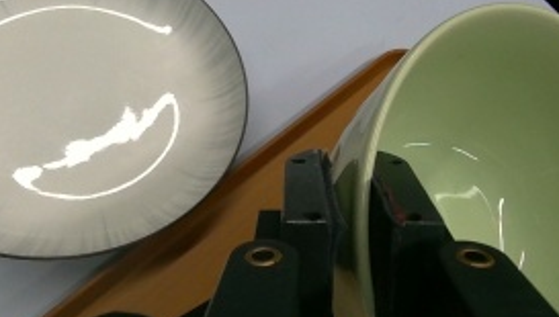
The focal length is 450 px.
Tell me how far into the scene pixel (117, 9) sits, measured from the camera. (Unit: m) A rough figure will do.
About 0.27 metres.
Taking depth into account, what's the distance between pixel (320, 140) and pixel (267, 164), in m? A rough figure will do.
About 0.04 metres.
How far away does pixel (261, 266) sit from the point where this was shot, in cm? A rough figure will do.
About 7 centimetres.
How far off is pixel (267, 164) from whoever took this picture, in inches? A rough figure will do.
About 10 inches.
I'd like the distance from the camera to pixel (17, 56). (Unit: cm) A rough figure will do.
About 25 centimetres.
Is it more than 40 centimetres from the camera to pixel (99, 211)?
No.
